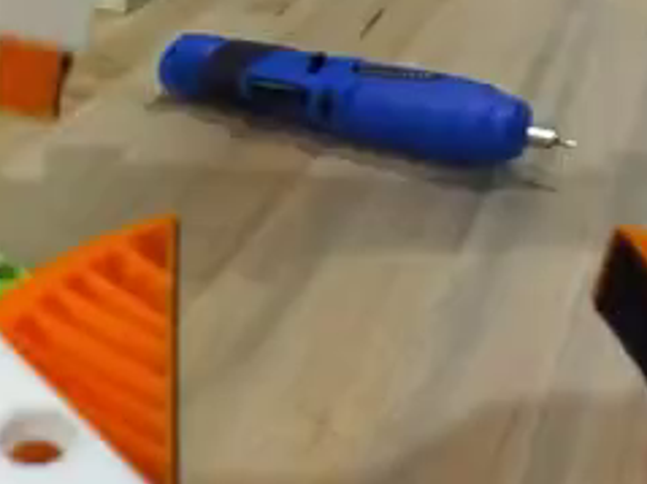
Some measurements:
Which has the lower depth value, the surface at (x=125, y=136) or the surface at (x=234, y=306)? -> surface at (x=234, y=306)
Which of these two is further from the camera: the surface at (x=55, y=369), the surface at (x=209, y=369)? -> surface at (x=209, y=369)
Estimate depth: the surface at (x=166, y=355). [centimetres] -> 16.1
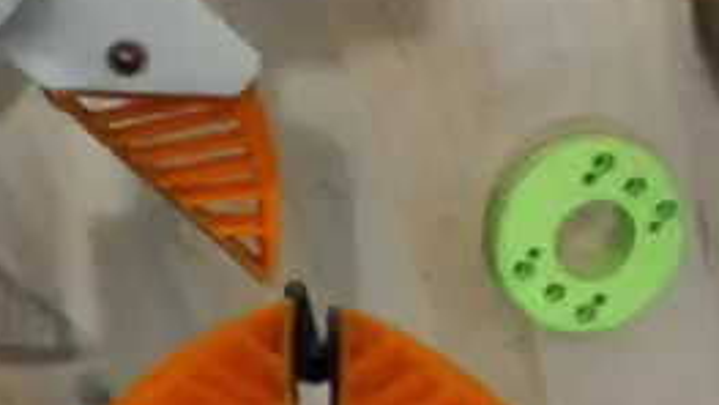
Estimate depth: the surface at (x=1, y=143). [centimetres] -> 40.9
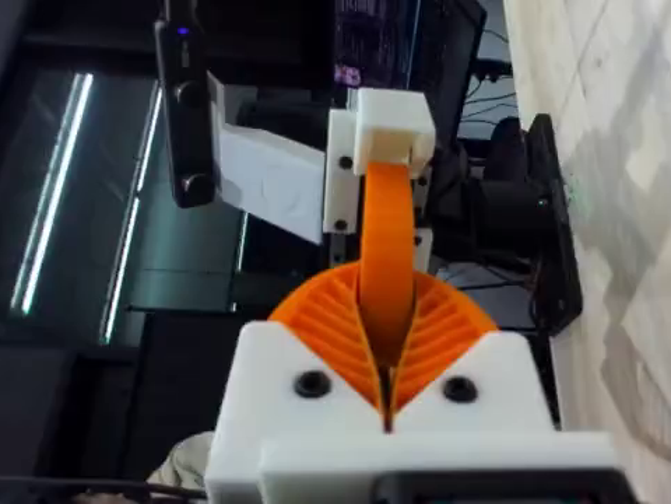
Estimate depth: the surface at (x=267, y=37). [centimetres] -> 309.6
